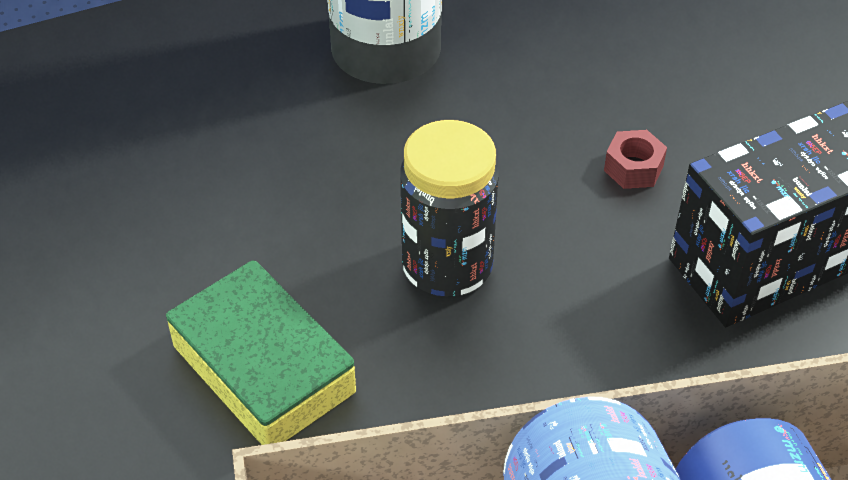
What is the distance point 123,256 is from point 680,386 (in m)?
0.412

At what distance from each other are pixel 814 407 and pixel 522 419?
175 millimetres

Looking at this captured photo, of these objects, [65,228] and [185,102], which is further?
[185,102]

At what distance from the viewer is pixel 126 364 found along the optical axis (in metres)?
0.860

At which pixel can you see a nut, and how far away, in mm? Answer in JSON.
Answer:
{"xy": [634, 169], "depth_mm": 945}

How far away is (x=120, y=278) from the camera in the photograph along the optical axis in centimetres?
90.6

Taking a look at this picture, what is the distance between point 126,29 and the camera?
107.4 cm

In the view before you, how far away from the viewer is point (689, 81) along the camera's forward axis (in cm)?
103.3

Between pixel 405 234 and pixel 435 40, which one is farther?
pixel 435 40

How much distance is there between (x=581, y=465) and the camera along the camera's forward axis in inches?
24.86

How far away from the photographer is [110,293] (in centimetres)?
89.8

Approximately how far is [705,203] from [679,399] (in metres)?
0.175

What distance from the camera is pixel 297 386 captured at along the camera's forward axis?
80.7 cm

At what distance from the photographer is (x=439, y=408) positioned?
2.749 feet

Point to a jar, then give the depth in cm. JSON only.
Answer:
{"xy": [448, 207], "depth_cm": 82.1}

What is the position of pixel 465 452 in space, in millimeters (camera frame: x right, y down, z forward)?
(22, 115, 714)

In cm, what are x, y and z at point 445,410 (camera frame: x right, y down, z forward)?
(1.4, 10.8, 83.7)

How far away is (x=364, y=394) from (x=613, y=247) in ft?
0.688

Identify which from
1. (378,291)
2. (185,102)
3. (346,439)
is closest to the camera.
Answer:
(346,439)
